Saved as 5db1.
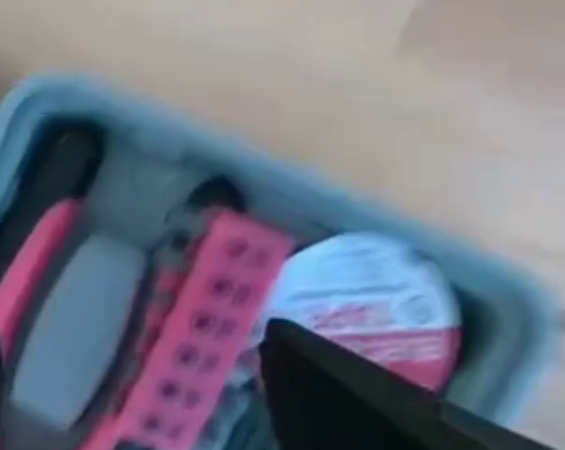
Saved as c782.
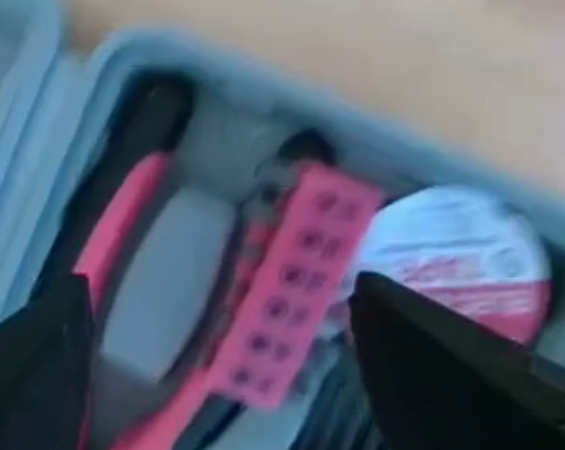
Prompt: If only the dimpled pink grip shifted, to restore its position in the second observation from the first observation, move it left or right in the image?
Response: right

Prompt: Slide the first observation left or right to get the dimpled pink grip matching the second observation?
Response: right

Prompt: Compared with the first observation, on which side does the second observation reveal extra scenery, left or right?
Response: left

